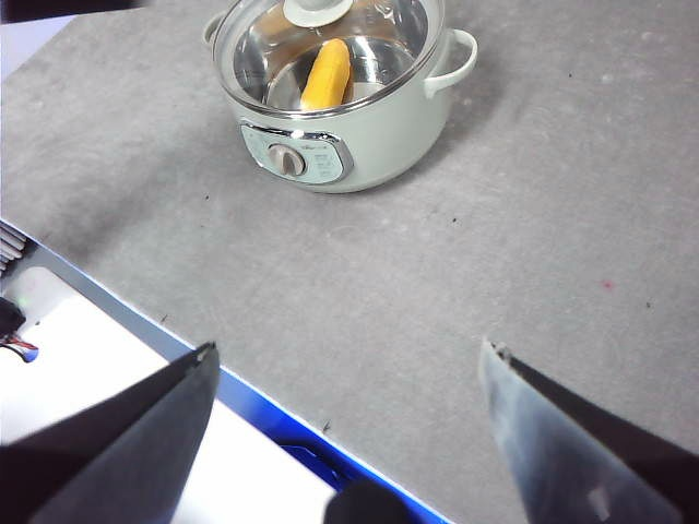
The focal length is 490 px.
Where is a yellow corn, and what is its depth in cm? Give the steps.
Location: (327, 75)
Edge pixels: (310, 70), (349, 83)
Span in pixels = √((349 − 310)² + (83 − 70)²) = 41 px
Physical span ≈ 4.4 cm
Distance = focal length × physical span ÷ span in pixels = 490 × 4.4 ÷ 41 = 52.6 cm
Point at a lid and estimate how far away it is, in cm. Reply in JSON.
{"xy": [327, 49], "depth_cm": 56.1}
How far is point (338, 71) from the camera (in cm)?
54.2
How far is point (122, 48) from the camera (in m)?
0.761
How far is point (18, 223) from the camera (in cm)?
62.7
